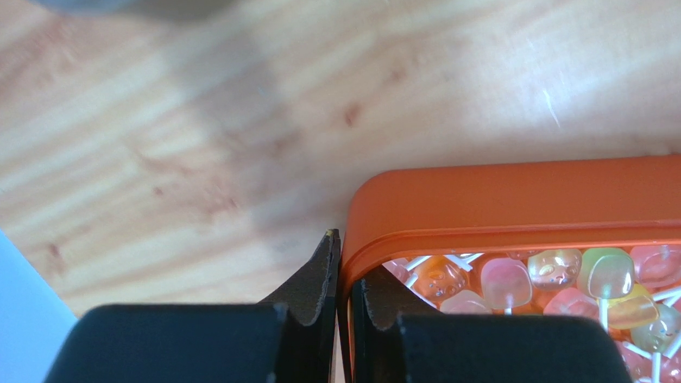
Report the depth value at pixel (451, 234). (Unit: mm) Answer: Around 96 mm.
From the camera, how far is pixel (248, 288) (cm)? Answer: It's about 17.2 cm away.
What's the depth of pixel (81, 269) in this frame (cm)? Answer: It's roughly 17.6 cm from the lens.
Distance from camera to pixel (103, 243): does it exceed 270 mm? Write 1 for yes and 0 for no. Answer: 0
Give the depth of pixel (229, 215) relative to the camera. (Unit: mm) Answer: It's about 158 mm away.
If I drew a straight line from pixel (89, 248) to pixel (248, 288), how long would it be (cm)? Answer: Around 7.9 cm, point to point.
